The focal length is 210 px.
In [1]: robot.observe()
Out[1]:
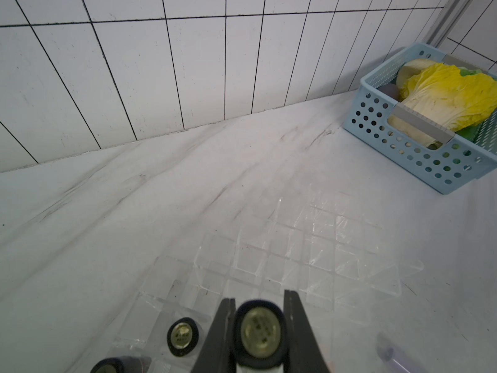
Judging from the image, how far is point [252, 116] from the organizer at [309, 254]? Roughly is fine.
23 cm
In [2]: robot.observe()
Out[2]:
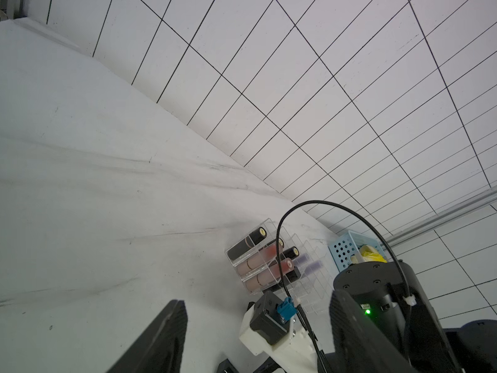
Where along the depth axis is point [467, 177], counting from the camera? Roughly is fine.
66 cm
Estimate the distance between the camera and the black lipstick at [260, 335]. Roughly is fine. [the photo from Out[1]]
7 cm
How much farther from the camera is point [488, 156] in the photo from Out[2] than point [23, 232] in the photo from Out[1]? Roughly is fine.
40 cm
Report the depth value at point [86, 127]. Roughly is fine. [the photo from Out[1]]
29 cm
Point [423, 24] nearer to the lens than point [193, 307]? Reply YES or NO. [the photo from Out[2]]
NO
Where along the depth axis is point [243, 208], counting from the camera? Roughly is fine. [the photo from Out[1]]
26 cm
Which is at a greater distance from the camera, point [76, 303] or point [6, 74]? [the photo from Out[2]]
Point [6, 74]
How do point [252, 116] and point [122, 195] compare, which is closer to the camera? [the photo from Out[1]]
Point [122, 195]
